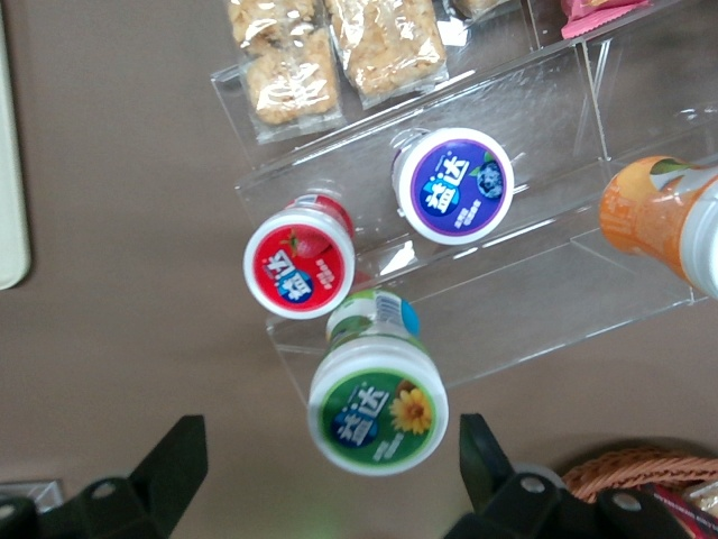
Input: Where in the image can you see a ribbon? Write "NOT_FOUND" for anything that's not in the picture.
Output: NOT_FOUND
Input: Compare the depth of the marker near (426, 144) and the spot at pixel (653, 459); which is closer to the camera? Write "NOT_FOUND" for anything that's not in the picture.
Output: NOT_FOUND
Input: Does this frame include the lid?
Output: Yes
